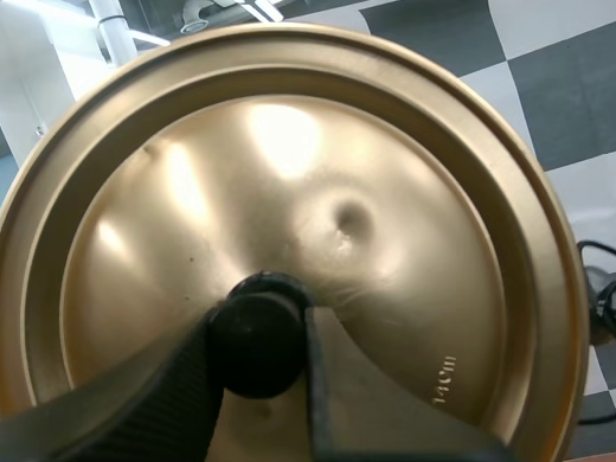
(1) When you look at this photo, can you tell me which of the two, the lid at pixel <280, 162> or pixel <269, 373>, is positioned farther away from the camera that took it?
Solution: The lid at pixel <280, 162>
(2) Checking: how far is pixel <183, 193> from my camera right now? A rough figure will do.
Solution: 154 millimetres
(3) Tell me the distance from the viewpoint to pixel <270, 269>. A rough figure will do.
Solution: 150 millimetres
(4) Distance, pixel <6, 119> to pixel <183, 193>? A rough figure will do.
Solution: 4239 millimetres
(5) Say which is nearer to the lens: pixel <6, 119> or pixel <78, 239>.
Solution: Pixel <78, 239>
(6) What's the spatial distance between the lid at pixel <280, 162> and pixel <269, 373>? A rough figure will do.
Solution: 68 millimetres
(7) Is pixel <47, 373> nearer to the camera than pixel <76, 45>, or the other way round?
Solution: Pixel <47, 373>
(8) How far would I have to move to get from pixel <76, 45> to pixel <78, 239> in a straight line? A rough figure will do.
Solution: 4068 millimetres
